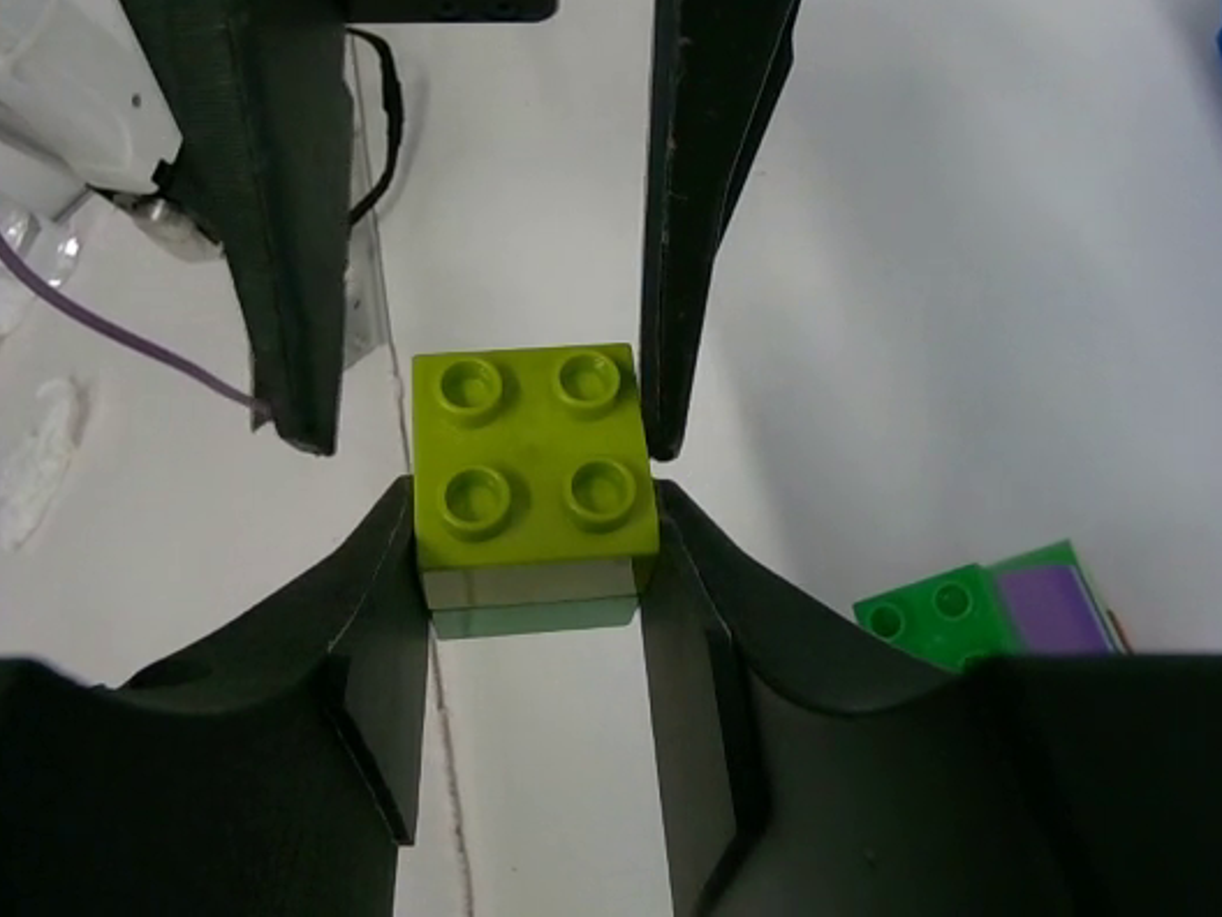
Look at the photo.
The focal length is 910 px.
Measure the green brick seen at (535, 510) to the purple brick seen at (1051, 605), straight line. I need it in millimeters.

around 161 mm

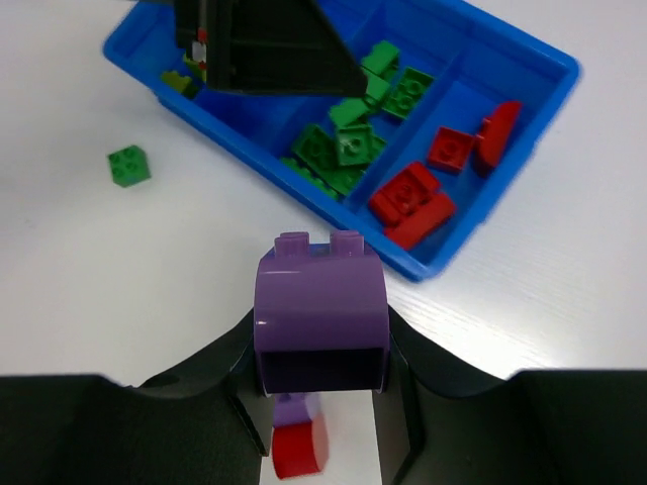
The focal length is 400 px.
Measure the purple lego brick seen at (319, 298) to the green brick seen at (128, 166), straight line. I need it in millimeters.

around 363 mm

